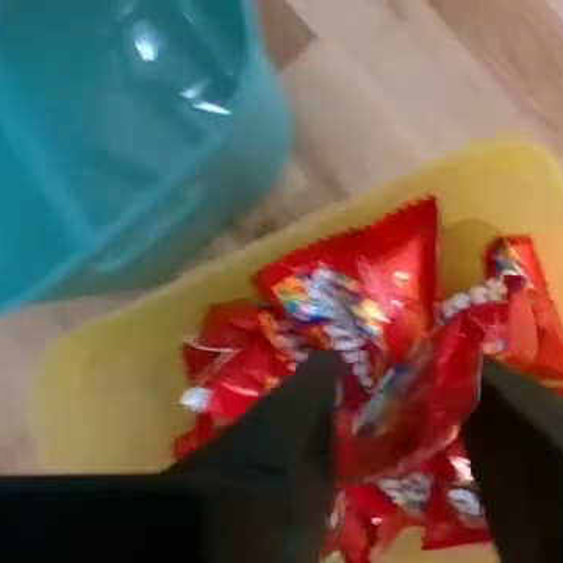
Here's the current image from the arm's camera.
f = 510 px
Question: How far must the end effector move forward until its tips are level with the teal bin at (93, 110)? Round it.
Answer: about 16cm

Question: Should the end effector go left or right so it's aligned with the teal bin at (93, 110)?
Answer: left

